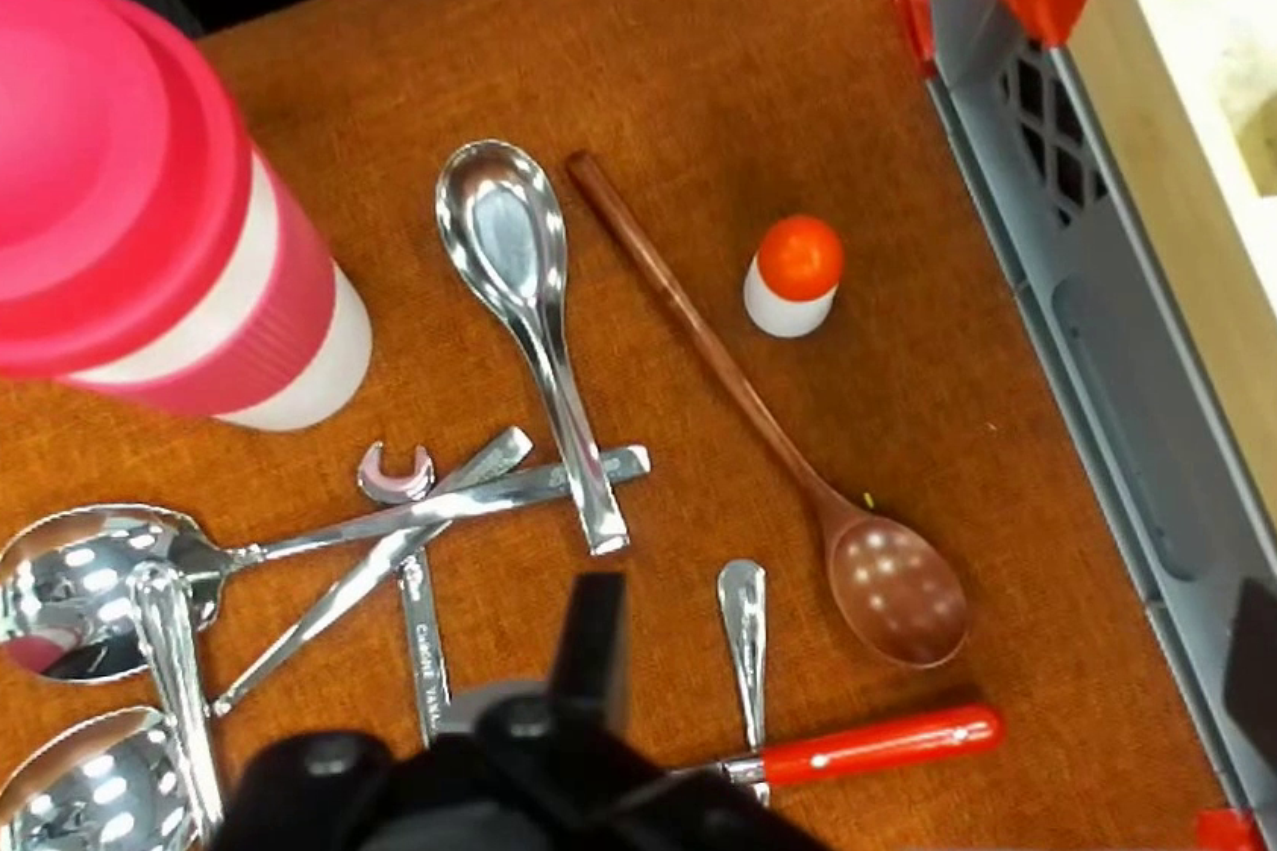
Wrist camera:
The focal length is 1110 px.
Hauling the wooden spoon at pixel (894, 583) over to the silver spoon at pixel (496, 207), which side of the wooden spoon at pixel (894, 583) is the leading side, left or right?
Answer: left
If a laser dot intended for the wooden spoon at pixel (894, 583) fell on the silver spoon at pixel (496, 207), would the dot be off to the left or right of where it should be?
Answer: left
